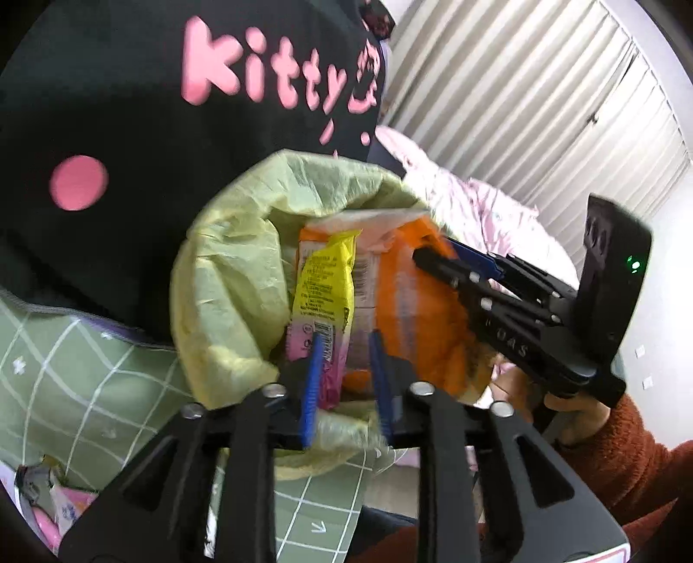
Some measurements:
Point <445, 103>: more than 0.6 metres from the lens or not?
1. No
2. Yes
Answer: 2
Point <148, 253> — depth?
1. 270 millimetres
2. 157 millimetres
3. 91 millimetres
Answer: 2
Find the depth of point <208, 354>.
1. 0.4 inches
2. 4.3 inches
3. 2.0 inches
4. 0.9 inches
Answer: 2
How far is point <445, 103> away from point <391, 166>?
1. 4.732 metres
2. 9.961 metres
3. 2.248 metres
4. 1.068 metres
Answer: 4
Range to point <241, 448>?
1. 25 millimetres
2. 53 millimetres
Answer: 2
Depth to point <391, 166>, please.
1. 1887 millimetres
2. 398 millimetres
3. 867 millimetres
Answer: 3
